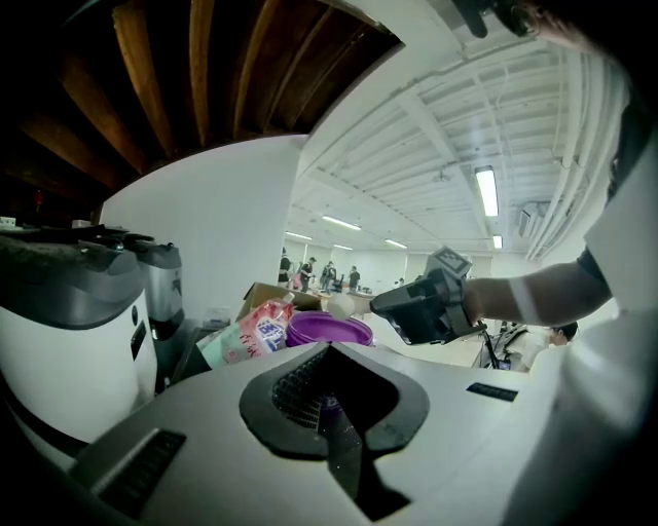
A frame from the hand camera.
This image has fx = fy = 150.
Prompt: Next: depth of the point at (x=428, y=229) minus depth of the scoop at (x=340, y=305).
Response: Around 3.479m.

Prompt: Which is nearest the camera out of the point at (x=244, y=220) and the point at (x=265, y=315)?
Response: The point at (x=265, y=315).

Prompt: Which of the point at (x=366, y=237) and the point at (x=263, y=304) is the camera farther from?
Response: The point at (x=366, y=237).

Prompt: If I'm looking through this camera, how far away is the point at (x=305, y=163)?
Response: Around 1.787m.

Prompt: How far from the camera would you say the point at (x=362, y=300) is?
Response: Around 0.250m.

